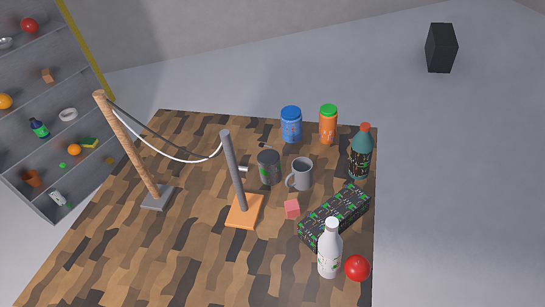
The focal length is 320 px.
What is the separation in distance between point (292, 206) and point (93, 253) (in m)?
0.618

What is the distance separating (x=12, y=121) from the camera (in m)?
1.798

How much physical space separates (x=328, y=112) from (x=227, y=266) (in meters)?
0.585

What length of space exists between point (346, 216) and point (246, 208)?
0.998ft

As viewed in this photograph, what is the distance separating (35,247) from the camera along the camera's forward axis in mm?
1952

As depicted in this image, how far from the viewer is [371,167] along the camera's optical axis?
1.111 meters

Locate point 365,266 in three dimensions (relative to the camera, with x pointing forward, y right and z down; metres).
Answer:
(0.816, 0.235, 0.284)

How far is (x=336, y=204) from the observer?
93.4 centimetres

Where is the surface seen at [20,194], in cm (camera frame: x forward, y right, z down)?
(180.9, -140.2, 22.9)

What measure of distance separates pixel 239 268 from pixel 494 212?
5.357 feet

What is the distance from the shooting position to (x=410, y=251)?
171.8cm

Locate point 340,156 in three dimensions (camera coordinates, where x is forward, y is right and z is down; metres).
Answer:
(1.157, 0.244, 0.012)

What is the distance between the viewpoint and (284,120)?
1.154 m

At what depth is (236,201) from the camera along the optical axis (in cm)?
104.5

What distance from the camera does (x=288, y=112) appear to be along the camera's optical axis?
1.154 metres

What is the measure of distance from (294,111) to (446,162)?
4.703 feet

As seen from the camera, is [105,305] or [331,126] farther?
[331,126]

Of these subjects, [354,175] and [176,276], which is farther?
[354,175]

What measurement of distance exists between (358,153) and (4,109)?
1.781 m

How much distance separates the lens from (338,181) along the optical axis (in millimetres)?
1083
